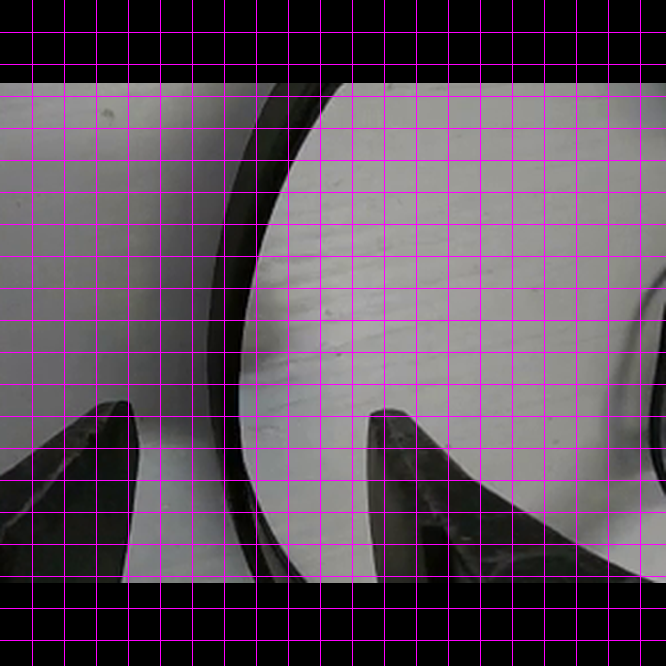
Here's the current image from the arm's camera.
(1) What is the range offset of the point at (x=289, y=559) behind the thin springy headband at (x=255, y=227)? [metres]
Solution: 0.043 m
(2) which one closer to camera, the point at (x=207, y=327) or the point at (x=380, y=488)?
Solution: the point at (x=380, y=488)
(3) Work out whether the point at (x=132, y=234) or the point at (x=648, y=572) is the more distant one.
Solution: the point at (x=648, y=572)
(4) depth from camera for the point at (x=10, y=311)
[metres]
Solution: 0.145 m
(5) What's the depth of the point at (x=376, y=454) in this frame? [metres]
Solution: 0.138 m
